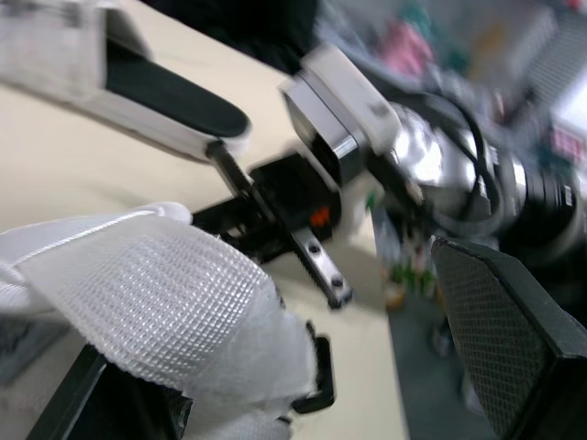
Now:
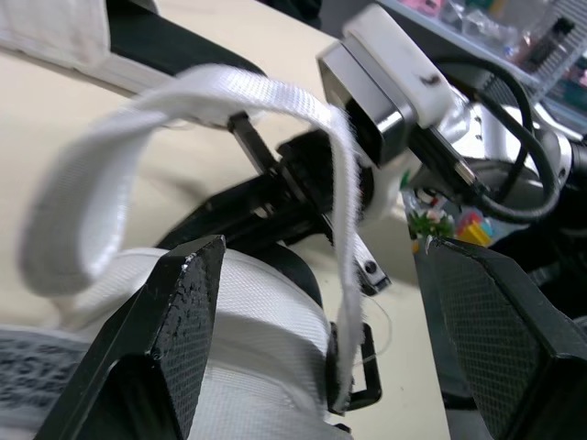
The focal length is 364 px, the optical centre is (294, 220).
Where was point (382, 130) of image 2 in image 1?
[337, 153]
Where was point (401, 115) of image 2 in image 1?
[354, 140]
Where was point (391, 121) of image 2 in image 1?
[345, 145]
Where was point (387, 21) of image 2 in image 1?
[343, 60]
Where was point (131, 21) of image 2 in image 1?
[125, 64]
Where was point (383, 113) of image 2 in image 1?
[338, 138]
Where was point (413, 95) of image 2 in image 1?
[364, 122]
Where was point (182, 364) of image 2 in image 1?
on the gripper
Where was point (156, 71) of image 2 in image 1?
[145, 107]
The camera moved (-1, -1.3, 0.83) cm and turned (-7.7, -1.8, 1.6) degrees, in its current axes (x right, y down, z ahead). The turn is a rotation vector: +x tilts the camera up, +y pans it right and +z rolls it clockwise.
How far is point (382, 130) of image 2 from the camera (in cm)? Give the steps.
Same point in image 1: (337, 153)
Lens distortion: small
Corrected for the turn = (337, 153) rotated by (7.7, 1.8, -1.6) degrees = (348, 99)
Parallax in x = 348 − 382 = -34 px
Pixels from centre = 348 − 294 = 54 px
Depth = (focal length × move right − pixels from centre × move ahead) ÷ parallax = (364 × (-1) − 54 × 0.83) ÷ (-34) = (-364 − 44.82) ÷ (-34) = -408.82 ÷ (-34) = 12.0 cm
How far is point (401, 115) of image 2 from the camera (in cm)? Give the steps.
Same point in image 1: (354, 140)
Lens distortion: small
Corrected for the turn = (354, 140) rotated by (7.7, 1.8, -1.6) degrees = (365, 84)
Parallax in x = 365 − 401 = -36 px
Pixels from centre = 365 − 294 = 71 px
Depth = (focal length × move right − pixels from centre × move ahead) ÷ parallax = (364 × (-1) − 71 × 0.83) ÷ (-36) = (-364 − 58.93) ÷ (-36) = -422.93 ÷ (-36) = 11.7 cm
